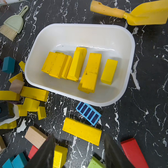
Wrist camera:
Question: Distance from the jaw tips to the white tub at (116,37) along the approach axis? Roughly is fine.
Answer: About 7in, forward only.

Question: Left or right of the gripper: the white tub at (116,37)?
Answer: right

